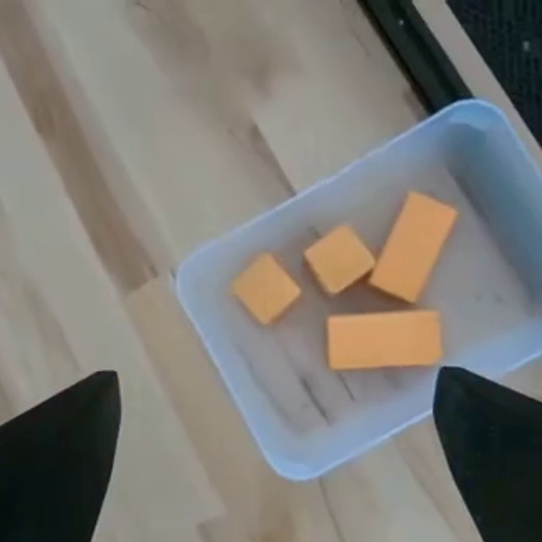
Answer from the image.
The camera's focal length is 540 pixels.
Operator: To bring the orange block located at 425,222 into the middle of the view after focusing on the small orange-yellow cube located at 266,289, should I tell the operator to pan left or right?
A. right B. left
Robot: A
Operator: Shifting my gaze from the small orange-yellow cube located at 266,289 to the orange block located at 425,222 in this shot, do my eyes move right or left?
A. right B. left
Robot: A
